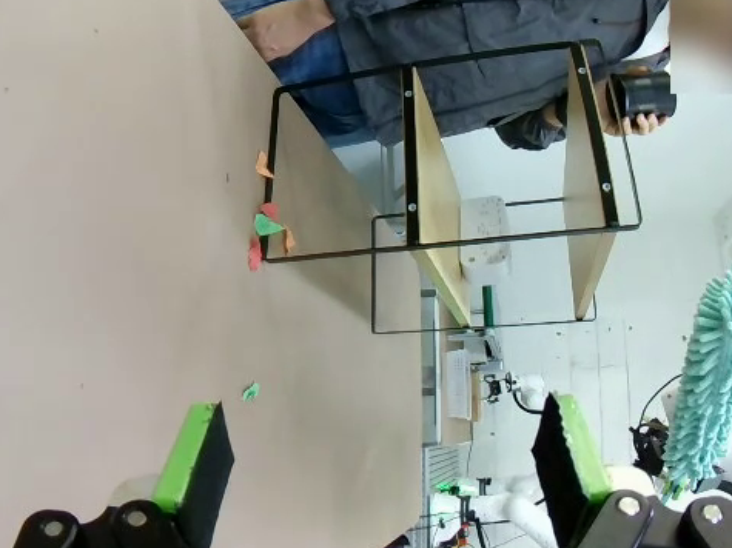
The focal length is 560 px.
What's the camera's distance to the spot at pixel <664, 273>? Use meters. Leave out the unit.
3.450
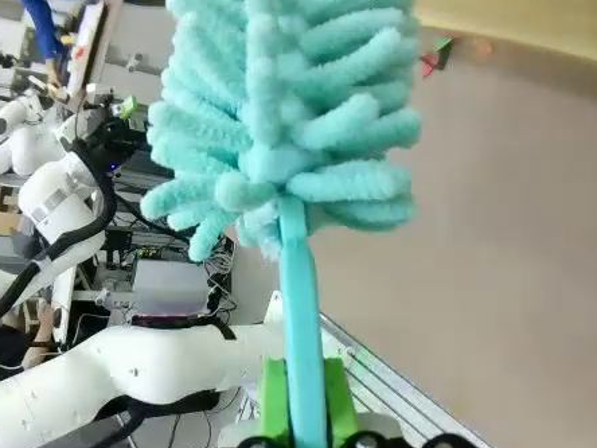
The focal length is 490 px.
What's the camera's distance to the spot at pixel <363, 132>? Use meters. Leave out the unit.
0.146
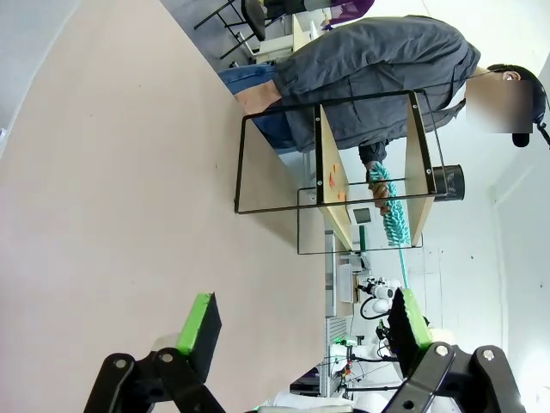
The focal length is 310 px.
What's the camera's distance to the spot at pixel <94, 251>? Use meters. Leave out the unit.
0.258
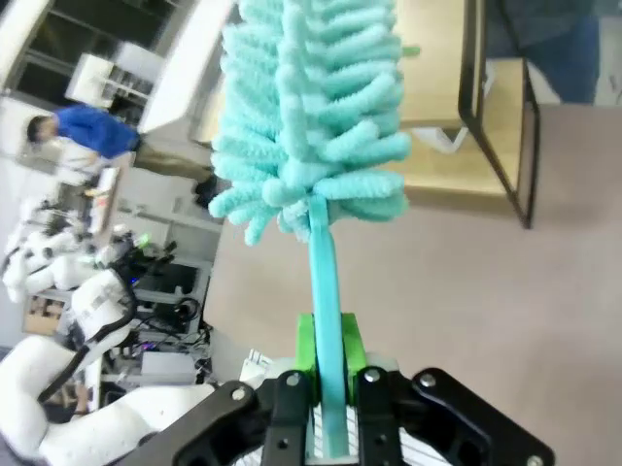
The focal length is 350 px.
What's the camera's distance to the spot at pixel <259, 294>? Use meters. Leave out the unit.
0.846
